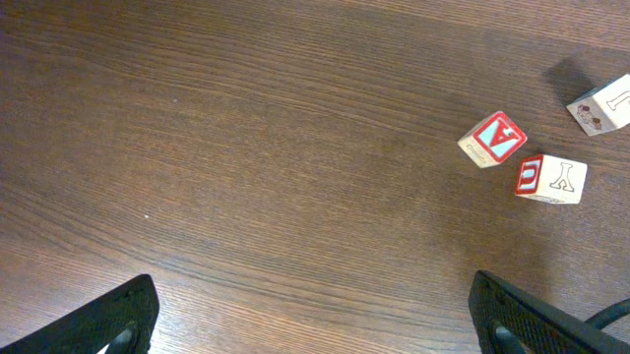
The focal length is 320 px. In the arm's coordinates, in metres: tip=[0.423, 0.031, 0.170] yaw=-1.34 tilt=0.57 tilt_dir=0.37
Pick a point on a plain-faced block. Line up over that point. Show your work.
Plain-faced block: pixel (552, 176)
Spot straight below the gripper: (332, 239)
Gap right in the image ≈ 0.162 m
Gap up in the image ≈ 0.050 m
Image right, in the arm's axes = (cos(yaw), sin(yaw)) = (cos(-1.34), sin(-1.34)) = (0.229, -0.973)
Image up, in the arm's axes = (-sin(yaw), cos(yaw)) = (0.973, 0.229)
Move = gap right × image right + gap up × image up = 0.162 × (0.229, -0.973) + 0.050 × (0.973, 0.229) = (0.086, -0.146) m
Goal = tip + move = (0.423, 0.031) + (0.086, -0.146) = (0.509, -0.115) m
Length of the move = √(0.086² + (-0.146)²) = 0.169 m
Lined up to begin with (within 0.02 m)? 0.169 ≥ 0.02, so no
